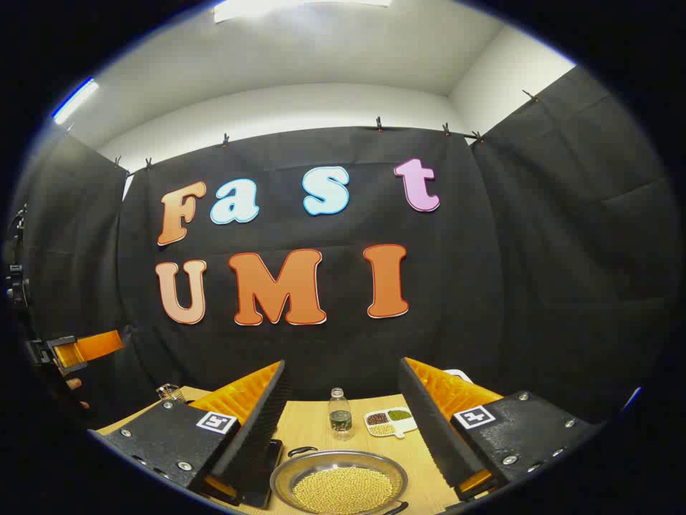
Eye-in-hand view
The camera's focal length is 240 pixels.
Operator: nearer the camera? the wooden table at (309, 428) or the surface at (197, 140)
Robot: The wooden table at (309, 428)
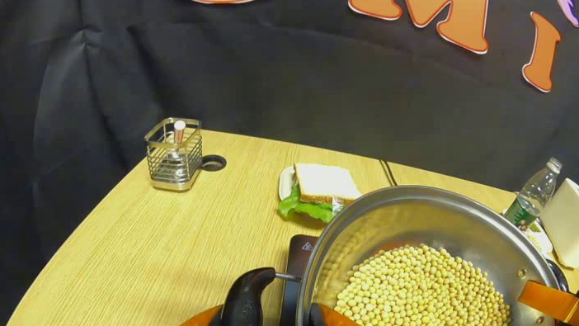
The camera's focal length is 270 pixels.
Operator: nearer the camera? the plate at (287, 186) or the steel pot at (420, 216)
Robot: The steel pot
